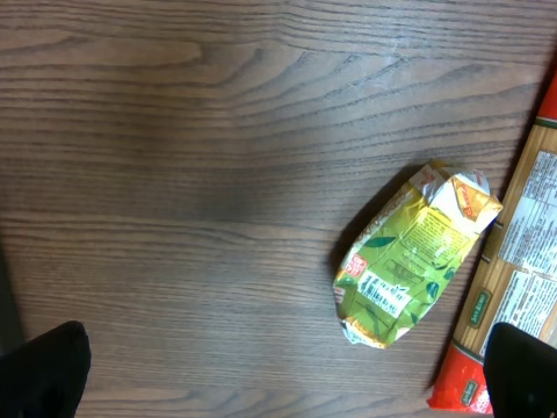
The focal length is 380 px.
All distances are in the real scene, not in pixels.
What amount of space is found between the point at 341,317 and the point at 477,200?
0.389 feet

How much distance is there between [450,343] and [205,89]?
0.925 feet

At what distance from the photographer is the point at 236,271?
0.988ft

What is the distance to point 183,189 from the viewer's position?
27.9cm

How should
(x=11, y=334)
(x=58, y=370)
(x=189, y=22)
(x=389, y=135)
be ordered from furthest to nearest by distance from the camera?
(x=11, y=334)
(x=389, y=135)
(x=189, y=22)
(x=58, y=370)

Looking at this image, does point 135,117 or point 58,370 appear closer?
point 58,370

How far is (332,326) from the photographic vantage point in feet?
1.043

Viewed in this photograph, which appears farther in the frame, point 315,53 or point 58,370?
point 315,53

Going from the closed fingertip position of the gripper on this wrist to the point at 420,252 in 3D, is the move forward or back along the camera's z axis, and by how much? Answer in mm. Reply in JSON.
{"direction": "forward", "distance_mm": 148}

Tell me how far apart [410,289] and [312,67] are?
16.4cm

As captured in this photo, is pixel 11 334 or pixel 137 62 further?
pixel 11 334

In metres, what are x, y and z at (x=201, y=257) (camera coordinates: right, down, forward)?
(-0.061, 0.038, 0.297)

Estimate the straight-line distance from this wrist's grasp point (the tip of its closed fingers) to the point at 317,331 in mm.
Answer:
238

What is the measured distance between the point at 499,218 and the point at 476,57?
0.116 meters

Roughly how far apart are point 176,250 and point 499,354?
248mm

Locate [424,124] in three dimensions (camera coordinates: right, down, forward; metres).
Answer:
(0.103, -0.059, 0.264)

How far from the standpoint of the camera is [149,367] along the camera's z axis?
33.1 centimetres

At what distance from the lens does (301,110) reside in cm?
26.1

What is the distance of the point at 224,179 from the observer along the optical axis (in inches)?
10.91

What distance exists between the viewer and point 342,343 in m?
0.323

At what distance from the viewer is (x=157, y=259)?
29.8 cm

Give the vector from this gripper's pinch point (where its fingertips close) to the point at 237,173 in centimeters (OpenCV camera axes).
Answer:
(-3.0, -6.0, 18.0)

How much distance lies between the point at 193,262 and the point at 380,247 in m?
0.144

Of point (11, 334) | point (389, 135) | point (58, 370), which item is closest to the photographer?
point (58, 370)

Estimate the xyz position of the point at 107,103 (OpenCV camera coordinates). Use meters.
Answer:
(-0.118, -0.072, 0.260)

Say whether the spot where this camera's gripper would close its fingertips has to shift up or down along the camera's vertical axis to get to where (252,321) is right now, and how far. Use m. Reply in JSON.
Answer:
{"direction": "down", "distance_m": 0.060}

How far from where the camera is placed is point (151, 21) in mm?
243
